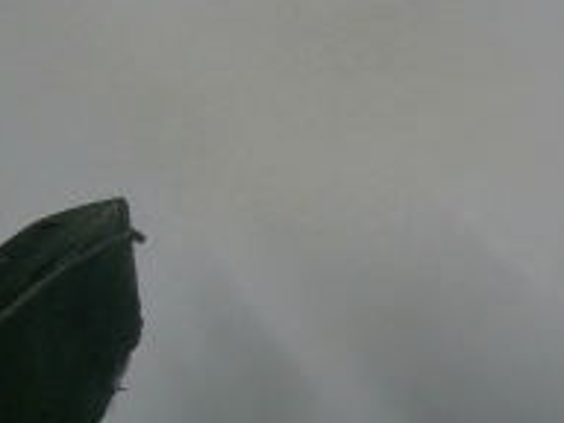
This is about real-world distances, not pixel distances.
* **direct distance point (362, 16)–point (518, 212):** 10.8 centimeters
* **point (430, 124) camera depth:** 19.9 centimeters
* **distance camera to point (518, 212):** 17.3 centimeters
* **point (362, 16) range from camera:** 24.2 centimeters
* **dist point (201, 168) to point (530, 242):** 9.8 centimeters
